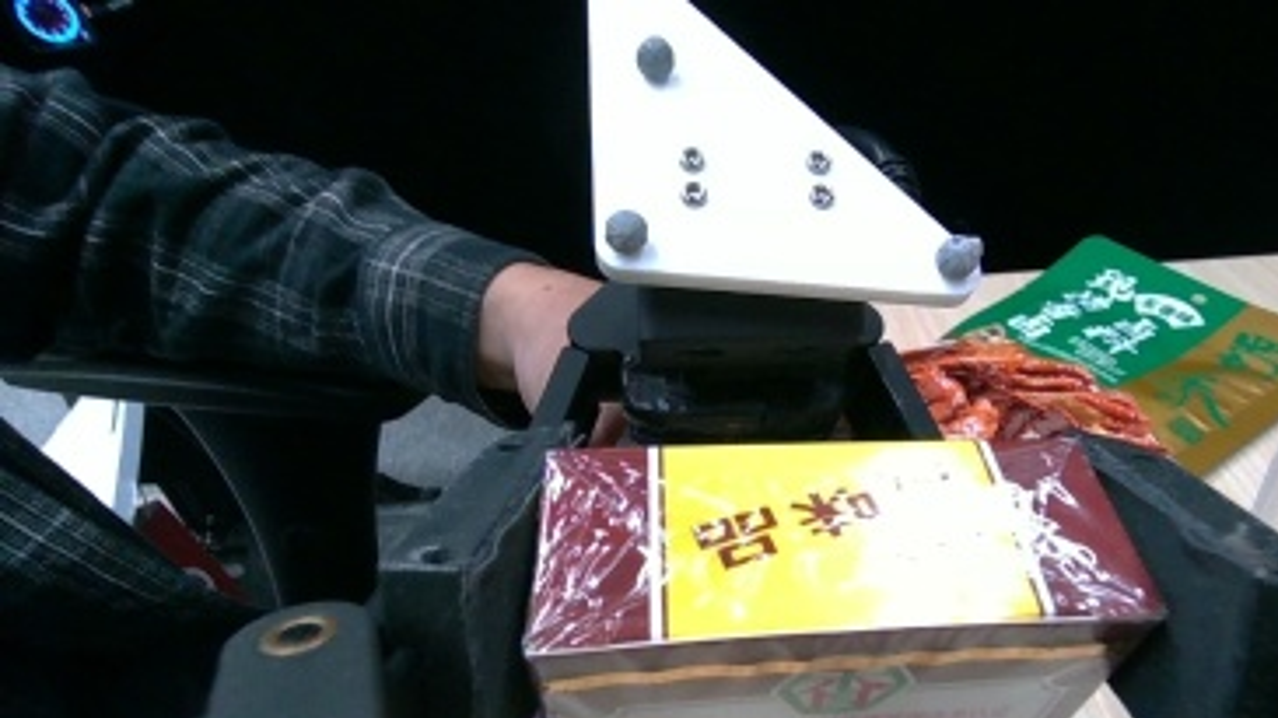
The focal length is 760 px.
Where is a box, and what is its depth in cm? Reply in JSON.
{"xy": [838, 614], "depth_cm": 7.1}
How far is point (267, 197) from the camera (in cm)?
30.0
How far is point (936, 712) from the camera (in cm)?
8.5
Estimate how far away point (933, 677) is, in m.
0.08
